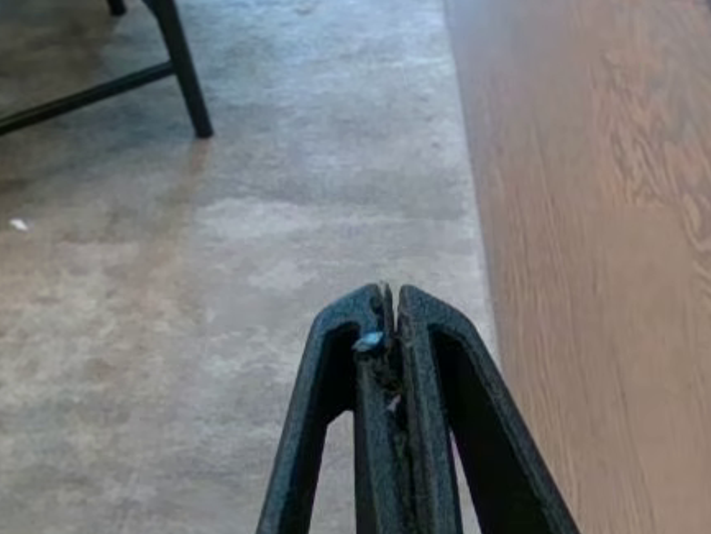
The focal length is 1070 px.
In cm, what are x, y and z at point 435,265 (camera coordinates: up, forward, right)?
(-0.2, 142.1, 10.2)

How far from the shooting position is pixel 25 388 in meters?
1.299

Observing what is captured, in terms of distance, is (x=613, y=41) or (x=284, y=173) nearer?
(x=284, y=173)

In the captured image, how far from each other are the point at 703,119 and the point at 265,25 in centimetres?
71.8

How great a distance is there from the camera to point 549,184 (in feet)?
5.047

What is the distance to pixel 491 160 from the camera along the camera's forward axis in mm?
1571

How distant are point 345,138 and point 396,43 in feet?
0.804

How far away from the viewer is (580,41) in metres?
1.763

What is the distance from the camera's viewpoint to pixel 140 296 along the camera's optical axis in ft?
4.599

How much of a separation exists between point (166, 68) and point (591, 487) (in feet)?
2.726

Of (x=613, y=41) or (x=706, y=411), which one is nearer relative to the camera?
(x=706, y=411)

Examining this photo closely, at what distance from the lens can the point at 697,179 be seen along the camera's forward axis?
1541 mm

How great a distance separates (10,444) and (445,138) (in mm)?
775

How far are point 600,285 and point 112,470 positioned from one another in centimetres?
67.5

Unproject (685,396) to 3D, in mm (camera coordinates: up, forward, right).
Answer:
(-160, 1285, 396)

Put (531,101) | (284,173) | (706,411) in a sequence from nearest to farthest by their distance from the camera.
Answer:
(706,411) < (284,173) < (531,101)

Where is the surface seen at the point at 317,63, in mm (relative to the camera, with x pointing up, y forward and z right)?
(322, 1735, -67)

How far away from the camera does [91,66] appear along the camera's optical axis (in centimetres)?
173.2

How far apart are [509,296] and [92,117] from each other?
0.713 meters

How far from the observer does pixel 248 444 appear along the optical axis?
1.237m

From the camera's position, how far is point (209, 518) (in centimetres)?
117.0

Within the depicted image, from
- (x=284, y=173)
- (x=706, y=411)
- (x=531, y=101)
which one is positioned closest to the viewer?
(x=706, y=411)
